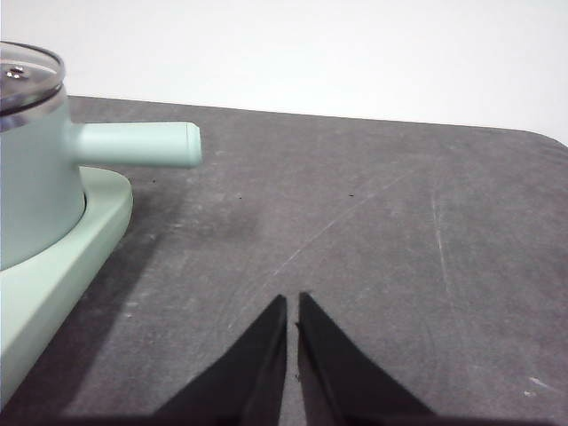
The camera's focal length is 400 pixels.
The distance between the lens and pixel (416, 154) is 0.581 metres.
Along the camera's viewing axis, the small steamer @ (35, 169) is 0.231 metres out.
The vector from pixel (416, 154) to the small steamer @ (35, 169) has a length of 0.483 metres.
In this photo, of pixel (177, 35) and pixel (307, 210), the more distant one is pixel (177, 35).
The z-distance from the camera to pixel (91, 58) is 0.676 metres.
